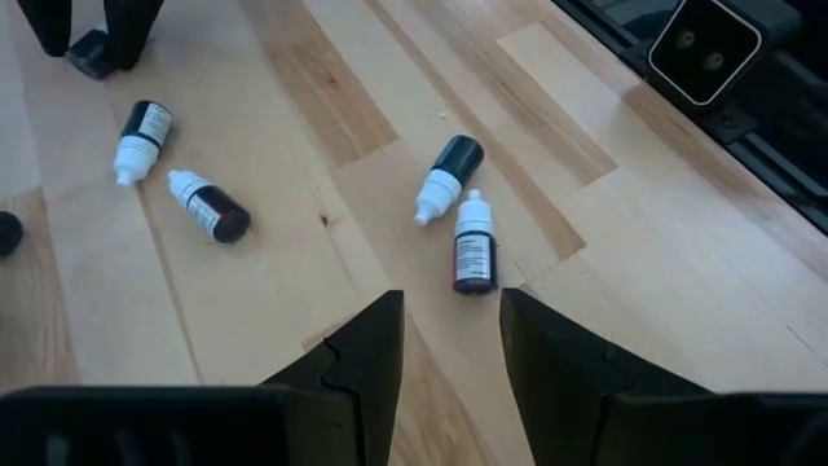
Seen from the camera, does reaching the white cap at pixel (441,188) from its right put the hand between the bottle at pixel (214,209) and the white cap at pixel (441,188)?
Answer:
no
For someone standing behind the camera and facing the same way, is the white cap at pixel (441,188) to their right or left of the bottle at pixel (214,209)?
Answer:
right
